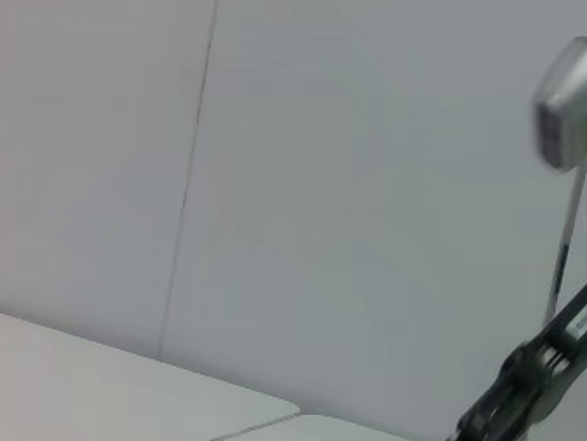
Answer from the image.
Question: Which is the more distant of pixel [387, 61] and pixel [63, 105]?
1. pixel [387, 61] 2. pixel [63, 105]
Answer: 2. pixel [63, 105]

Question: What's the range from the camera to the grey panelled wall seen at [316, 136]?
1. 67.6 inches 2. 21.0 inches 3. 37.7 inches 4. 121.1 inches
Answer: 3. 37.7 inches

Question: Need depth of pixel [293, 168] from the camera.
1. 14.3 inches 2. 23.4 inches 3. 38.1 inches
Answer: 3. 38.1 inches

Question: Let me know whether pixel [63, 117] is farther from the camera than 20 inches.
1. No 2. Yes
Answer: 2. Yes

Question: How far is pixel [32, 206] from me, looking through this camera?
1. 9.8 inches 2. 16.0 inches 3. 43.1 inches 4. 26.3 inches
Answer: 3. 43.1 inches

